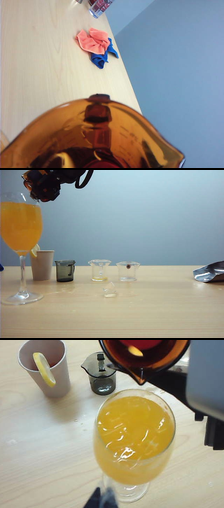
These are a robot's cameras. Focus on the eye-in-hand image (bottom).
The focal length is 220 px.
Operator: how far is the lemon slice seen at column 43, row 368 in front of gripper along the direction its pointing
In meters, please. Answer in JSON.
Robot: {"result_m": 0.227}
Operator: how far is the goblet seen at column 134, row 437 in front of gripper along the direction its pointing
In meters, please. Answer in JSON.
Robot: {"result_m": 0.071}
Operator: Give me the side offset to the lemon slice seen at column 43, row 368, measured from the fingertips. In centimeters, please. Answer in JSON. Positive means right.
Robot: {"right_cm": -10.4}
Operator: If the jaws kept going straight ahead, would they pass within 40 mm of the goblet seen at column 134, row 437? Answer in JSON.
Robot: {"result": true}
